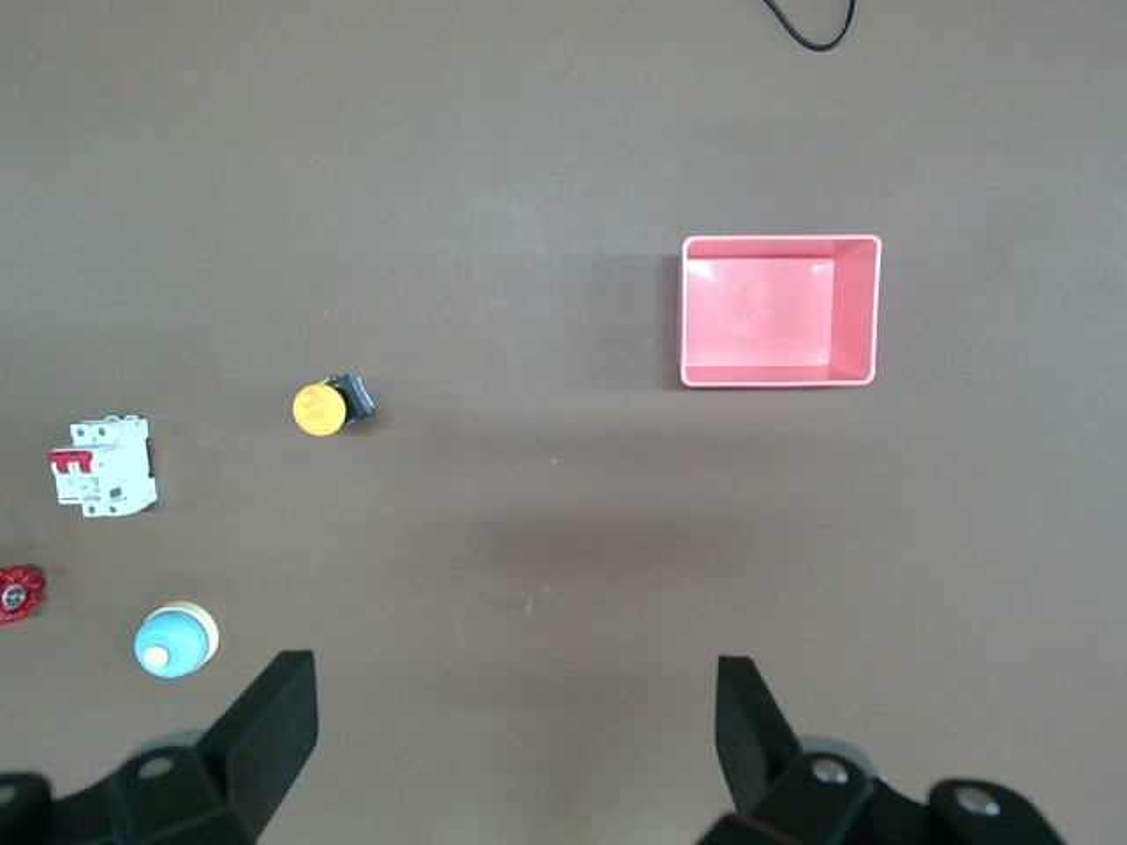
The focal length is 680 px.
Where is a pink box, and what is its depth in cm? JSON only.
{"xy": [779, 310], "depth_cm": 56.8}
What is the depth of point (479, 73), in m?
0.541
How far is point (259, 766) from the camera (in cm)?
12.2
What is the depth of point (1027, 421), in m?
0.581
